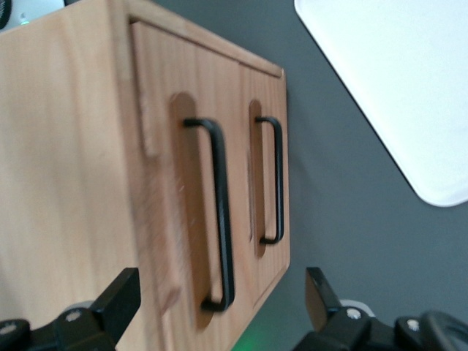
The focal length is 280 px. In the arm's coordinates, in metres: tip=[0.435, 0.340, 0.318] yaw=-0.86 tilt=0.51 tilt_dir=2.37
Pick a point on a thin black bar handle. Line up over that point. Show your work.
Thin black bar handle: at (224, 219)
Going straight down, the gripper lands at: (336, 175)
Gap right in the picture ≈ -0.039 m
Gap up in the picture ≈ 0.004 m
Picture right, in the arm's axes = (cos(yaw), sin(yaw)) = (cos(-0.86), sin(-0.86)) = (0.652, -0.758)
Picture up, in the arm's axes = (-sin(yaw), cos(yaw)) = (0.758, 0.652)
Move = gap right × picture right + gap up × picture up = -0.039 × (0.652, -0.758) + 0.004 × (0.758, 0.652) = (-0.022, 0.032) m
New position = tip + move = (0.435, 0.340) + (-0.022, 0.032) = (0.413, 0.372) m
Length of the move = √((-0.022)² + 0.032²) = 0.039 m
Lined up before moving (within 0.02 m)? 0.039 ≥ 0.02, so no
